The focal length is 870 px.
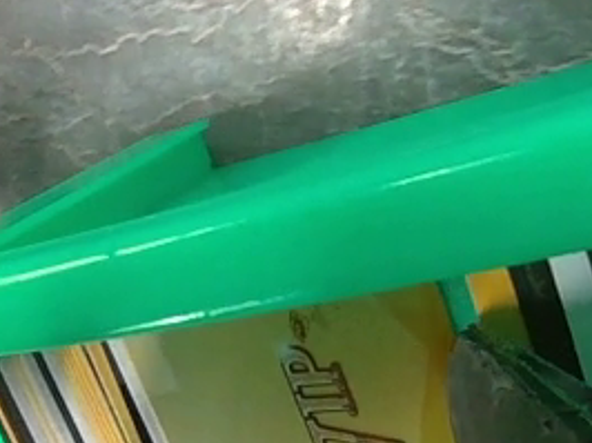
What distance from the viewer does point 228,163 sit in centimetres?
16.6

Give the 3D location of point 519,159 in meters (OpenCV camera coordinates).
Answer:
(0.019, -0.005, 0.076)

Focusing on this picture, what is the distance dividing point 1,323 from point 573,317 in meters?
0.089

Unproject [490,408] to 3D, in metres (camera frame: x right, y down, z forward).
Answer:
(0.028, 0.027, 0.129)

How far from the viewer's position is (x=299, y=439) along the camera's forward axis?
5.34 inches

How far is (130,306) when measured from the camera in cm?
8.9

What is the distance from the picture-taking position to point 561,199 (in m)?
0.076

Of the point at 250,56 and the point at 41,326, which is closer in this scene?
the point at 41,326

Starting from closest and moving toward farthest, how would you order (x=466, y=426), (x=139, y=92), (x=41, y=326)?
(x=41, y=326)
(x=466, y=426)
(x=139, y=92)

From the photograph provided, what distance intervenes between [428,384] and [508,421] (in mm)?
27

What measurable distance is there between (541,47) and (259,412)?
70 mm

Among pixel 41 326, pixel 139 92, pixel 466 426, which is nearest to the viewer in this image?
pixel 41 326

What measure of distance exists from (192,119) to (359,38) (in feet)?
0.121

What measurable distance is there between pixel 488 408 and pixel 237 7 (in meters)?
0.079

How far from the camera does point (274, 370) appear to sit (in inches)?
5.26

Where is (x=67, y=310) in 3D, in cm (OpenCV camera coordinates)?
(-2.5, 1.0, 9.2)

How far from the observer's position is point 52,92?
17.6 centimetres

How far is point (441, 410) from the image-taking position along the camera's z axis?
0.489 ft

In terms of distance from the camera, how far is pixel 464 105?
0.142 meters

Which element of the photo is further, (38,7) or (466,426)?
(38,7)

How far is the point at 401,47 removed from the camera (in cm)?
14.6
